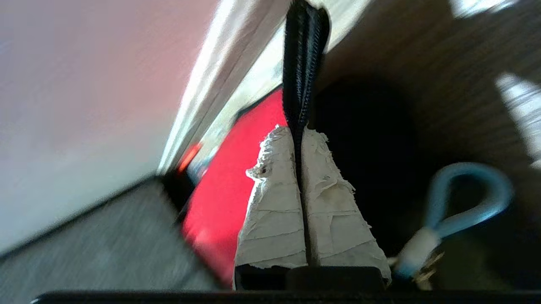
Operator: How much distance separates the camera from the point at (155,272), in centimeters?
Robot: ~63.5 centimeters
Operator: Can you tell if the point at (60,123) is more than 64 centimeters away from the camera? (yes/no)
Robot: no
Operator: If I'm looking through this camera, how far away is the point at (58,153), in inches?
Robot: ~12.4 inches
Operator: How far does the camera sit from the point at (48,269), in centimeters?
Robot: ~55.5 centimeters
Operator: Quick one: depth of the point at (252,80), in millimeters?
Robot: ~363 millimeters
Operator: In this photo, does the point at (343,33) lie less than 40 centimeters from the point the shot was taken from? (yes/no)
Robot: yes
